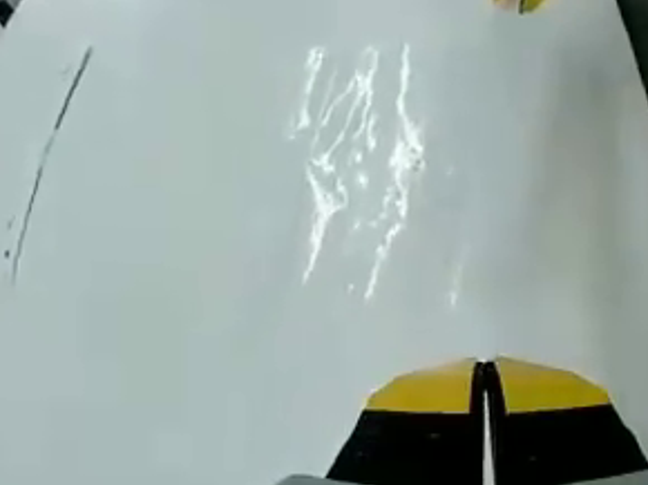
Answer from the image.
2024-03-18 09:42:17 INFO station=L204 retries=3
Q: distance camera the white table at pixel (153, 296)
(Unit: centimetres) Just the number.
A: 33.4
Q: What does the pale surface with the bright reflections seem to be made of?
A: Smooth, glossy plastic or laminate
Q: which is deeper pixel (479, 200) or pixel (222, 153)
A: pixel (222, 153)
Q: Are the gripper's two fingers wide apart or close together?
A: Close together, nearly shut
Q: Between pixel (233, 56) and pixel (477, 296), which is nearer the lens?
A: pixel (477, 296)
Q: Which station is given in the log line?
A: The station in the log line is L204.
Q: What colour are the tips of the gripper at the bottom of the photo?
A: The tips of the gripper are yellow.
